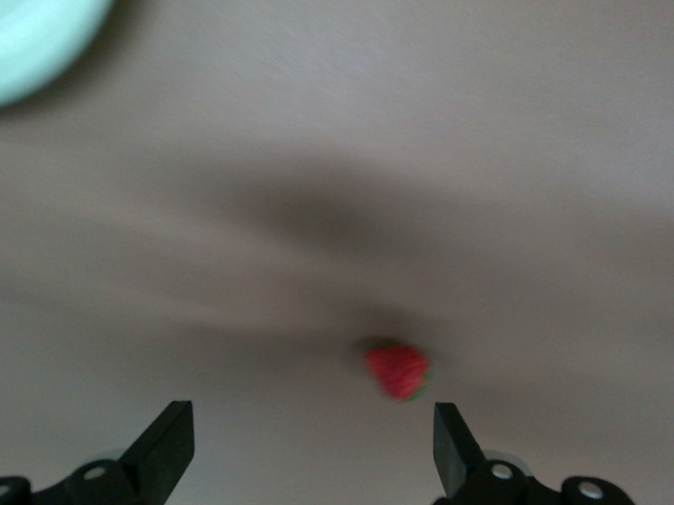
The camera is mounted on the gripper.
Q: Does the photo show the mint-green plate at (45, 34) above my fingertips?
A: yes
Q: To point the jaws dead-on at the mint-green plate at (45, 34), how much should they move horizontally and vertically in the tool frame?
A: left: 112 mm, up: 154 mm
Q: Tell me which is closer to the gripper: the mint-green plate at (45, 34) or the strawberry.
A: strawberry
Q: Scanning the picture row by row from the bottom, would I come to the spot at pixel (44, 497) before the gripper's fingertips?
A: yes
